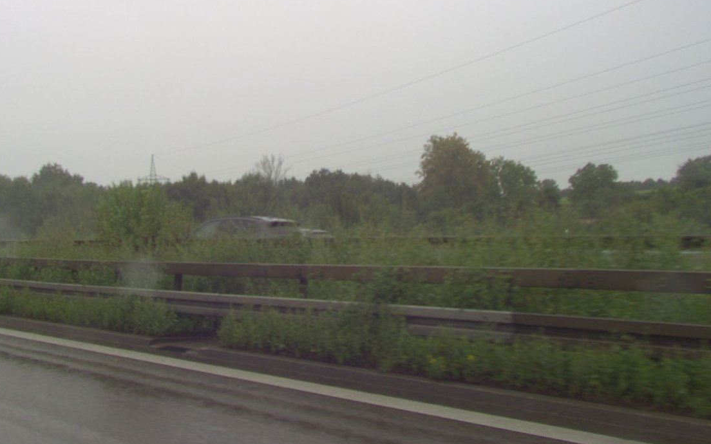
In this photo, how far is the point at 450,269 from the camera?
7806 mm

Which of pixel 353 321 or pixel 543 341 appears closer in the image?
pixel 543 341

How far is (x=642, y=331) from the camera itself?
5.82 metres

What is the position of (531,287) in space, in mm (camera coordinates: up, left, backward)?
(-644, -1727, -6747)

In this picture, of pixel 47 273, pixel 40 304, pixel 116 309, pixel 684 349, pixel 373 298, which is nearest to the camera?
pixel 684 349

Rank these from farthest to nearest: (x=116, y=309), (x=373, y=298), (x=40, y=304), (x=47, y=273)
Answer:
(x=47, y=273) → (x=40, y=304) → (x=116, y=309) → (x=373, y=298)

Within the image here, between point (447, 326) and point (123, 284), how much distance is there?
19.8ft

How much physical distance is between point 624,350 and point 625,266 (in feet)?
5.77

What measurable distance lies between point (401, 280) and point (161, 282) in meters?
4.27

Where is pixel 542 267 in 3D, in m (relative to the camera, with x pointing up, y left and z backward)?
(-0.45, -1.86, -6.86)

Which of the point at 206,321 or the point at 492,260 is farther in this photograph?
the point at 206,321

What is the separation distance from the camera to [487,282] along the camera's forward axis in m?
6.68

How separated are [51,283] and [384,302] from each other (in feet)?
21.1

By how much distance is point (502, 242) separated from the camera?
27.1 ft

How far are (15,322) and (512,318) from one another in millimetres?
8652

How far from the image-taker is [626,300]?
6.58 m

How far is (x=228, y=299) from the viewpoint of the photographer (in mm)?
8445

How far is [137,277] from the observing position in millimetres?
10691

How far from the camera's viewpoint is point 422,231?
8349 millimetres

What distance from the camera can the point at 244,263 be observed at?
34.3 feet

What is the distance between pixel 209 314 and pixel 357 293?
212cm

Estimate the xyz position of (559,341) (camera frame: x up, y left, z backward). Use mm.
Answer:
(-1039, -1797, -6074)

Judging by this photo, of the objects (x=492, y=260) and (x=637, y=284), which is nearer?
(x=637, y=284)
